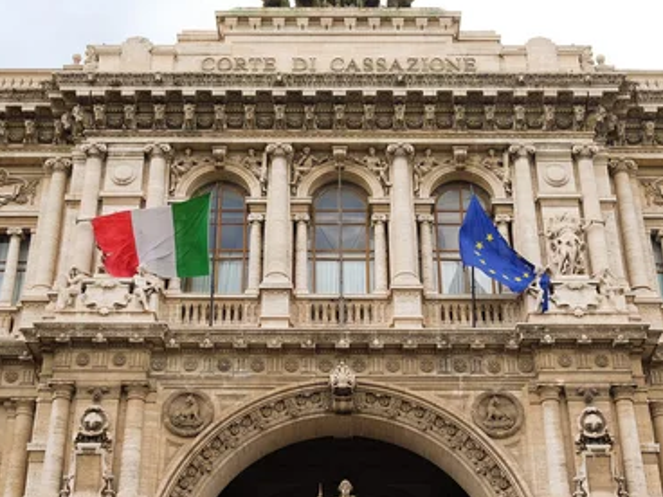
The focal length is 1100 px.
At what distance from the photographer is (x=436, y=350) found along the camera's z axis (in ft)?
74.8

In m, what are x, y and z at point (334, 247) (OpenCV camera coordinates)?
(0.06, -0.02, 25.29)

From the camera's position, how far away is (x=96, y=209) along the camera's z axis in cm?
2487

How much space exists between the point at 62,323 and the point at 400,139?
29.3ft

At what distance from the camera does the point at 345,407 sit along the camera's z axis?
22.4 m

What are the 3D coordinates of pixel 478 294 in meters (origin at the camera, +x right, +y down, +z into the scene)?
(3.25, 1.02, 24.18)

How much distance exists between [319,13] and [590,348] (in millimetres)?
11527

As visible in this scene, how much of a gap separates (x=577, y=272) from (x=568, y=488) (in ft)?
16.0

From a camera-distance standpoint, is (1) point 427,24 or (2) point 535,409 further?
(1) point 427,24

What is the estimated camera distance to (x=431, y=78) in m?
25.9

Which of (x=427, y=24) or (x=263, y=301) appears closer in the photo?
(x=263, y=301)

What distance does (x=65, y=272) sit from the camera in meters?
24.2

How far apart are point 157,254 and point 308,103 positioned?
539 centimetres

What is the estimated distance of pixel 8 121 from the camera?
26.8 meters

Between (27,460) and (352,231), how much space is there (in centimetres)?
875

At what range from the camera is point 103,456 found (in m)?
21.3

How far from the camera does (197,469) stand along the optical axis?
2191cm

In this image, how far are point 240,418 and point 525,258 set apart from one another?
7116 millimetres

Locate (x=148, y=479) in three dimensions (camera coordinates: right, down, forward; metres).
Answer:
(-3.58, 4.54, 21.47)

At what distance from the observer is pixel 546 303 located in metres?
23.1

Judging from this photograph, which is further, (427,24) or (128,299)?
(427,24)
